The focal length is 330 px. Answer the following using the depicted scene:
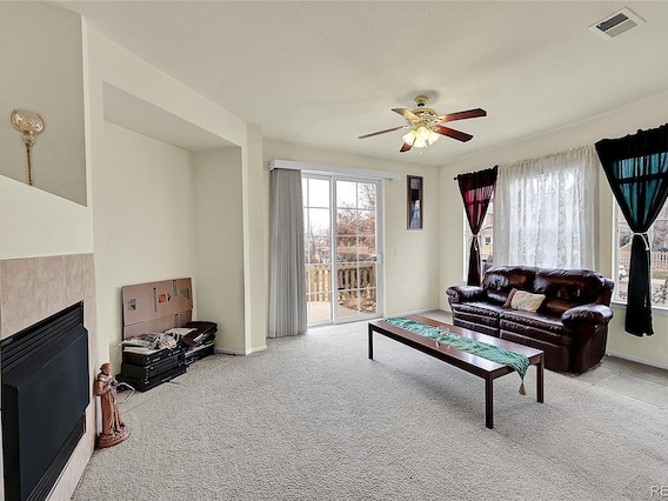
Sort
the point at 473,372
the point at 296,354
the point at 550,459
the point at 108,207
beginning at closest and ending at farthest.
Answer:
1. the point at 550,459
2. the point at 473,372
3. the point at 108,207
4. the point at 296,354

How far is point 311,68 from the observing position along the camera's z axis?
2.59m

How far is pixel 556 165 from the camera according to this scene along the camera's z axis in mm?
3867

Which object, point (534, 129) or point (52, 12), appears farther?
point (534, 129)

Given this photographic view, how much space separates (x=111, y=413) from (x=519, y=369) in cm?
275

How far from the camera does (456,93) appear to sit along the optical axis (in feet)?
9.63

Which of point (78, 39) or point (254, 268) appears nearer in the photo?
point (78, 39)

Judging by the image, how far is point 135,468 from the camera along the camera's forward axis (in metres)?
1.91

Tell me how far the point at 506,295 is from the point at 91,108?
451 centimetres

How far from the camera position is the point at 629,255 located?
3285mm

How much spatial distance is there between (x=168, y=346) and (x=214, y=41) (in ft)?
8.38

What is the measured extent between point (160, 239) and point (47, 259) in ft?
6.86

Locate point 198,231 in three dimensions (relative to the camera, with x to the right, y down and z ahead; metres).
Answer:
(-1.60, -0.23, 3.94)

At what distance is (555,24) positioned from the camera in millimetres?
2003

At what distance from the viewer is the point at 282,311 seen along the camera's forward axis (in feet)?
14.4

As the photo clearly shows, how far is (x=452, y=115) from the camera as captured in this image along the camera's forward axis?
260 centimetres

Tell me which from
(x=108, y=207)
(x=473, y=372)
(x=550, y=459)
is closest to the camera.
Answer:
(x=550, y=459)

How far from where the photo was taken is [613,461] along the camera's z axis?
5.82ft

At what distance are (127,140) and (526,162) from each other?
467 cm

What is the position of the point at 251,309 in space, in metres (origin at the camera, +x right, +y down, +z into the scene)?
(-0.95, 0.69, 3.83)

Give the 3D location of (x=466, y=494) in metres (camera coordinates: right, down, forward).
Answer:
(0.67, 1.23, 1.60)

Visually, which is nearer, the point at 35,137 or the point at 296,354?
the point at 35,137

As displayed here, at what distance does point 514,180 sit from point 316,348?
11.5 ft
